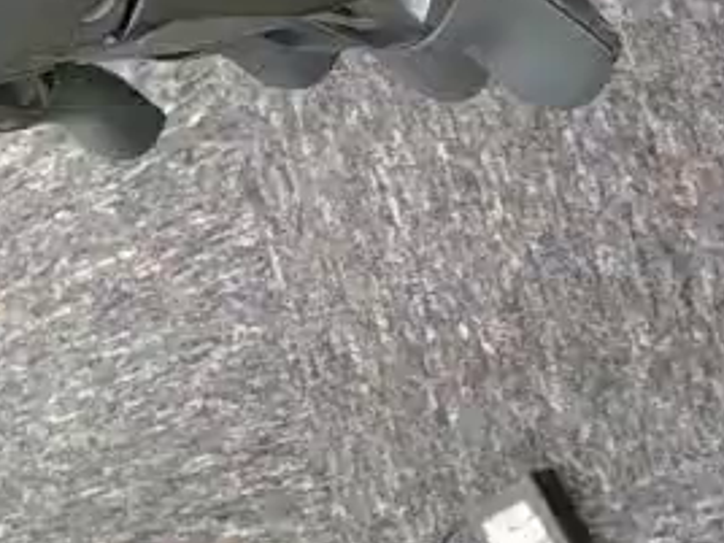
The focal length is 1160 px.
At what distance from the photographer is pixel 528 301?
0.691m

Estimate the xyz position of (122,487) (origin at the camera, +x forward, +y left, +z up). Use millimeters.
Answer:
(864, 183, -165)

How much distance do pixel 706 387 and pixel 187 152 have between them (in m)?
0.411

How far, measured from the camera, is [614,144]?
662 millimetres

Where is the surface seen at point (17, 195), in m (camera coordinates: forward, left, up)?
(0.951, 0.285, 0.062)

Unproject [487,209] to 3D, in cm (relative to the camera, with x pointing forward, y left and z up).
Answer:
(70.7, -7.4, 3.6)

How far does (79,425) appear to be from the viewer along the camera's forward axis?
893mm

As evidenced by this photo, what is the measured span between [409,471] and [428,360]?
7.2cm

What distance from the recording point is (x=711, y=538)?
62.3cm

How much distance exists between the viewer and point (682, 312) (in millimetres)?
638

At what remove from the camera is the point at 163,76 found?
0.866 m

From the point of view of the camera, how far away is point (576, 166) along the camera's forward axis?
0.675 metres

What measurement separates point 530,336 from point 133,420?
33.0 cm

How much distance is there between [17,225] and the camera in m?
0.949

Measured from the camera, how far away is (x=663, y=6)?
0.645 meters

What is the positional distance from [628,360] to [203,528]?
0.339 m

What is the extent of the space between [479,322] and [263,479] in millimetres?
199
